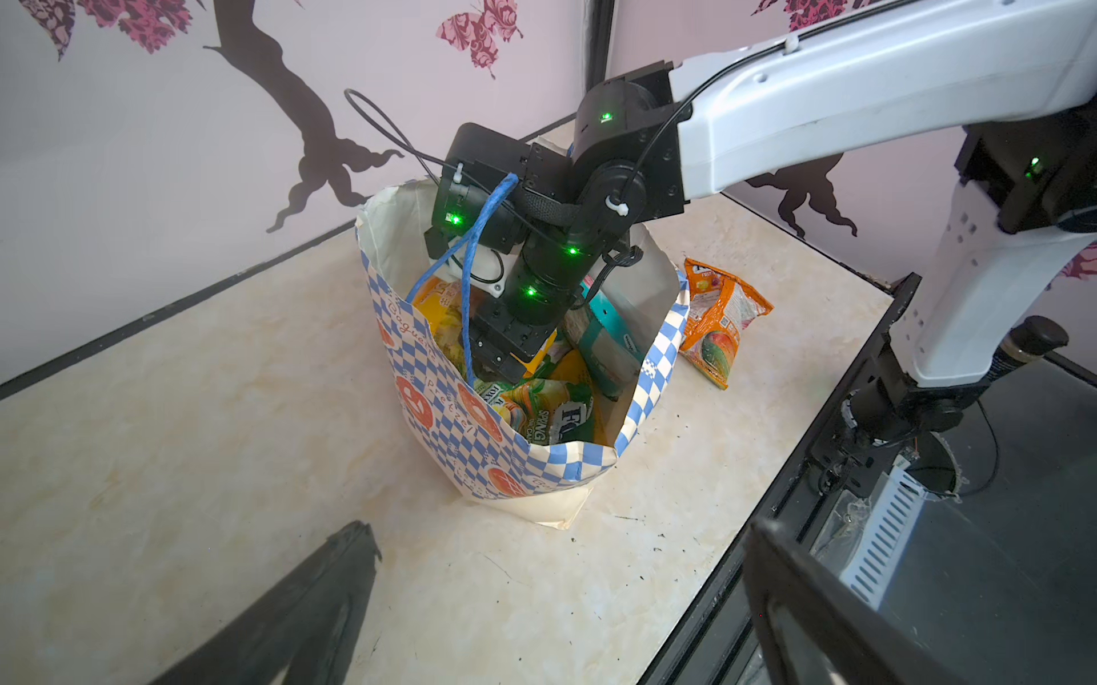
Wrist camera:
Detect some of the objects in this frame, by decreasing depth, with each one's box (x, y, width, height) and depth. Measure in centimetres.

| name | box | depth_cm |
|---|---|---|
| orange snack packet | [680, 257, 94, 133] | 50.7 |
| teal package | [563, 292, 82, 109] | 41.9 |
| green snack packet | [499, 378, 96, 67] | 38.8 |
| blue checkered paper bag | [356, 181, 333, 320] | 29.0 |

